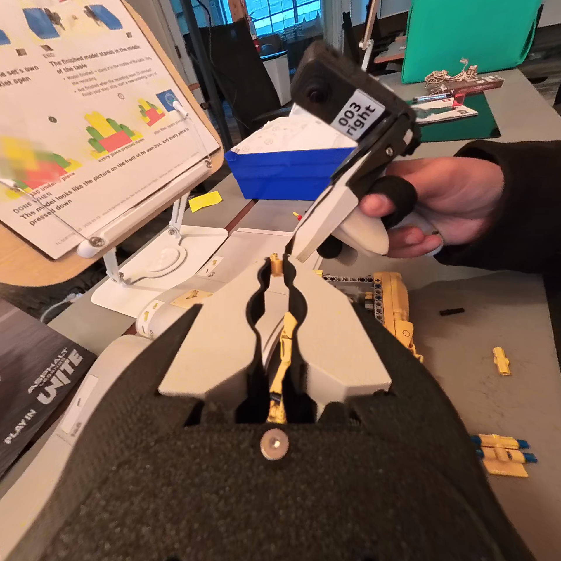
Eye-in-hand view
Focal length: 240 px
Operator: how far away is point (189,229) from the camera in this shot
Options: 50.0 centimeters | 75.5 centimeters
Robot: 50.0 centimeters
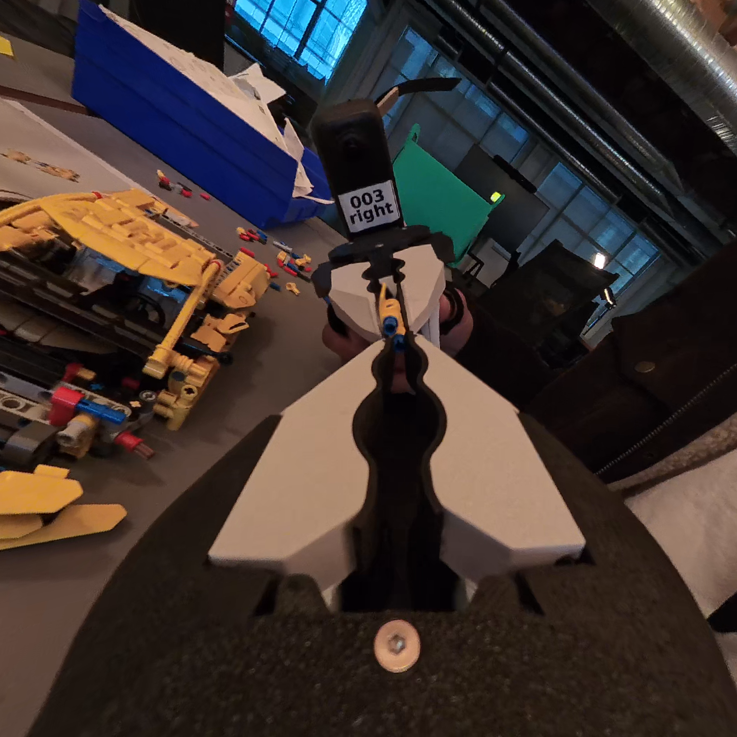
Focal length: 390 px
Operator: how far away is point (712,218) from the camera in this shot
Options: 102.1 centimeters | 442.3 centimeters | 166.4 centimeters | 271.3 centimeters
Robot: 442.3 centimeters
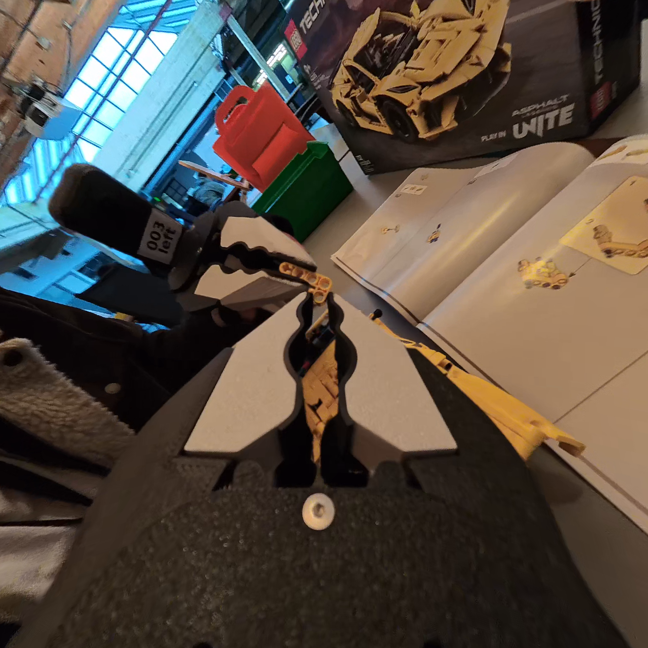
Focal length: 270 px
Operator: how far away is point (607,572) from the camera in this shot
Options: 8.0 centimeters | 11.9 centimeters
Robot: 11.9 centimeters
